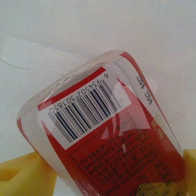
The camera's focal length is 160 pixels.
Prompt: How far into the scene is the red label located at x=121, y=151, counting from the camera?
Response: 7.3 centimeters.

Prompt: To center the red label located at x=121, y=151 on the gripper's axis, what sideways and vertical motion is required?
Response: Right 0.0 centimeters, then up 1.8 centimeters.

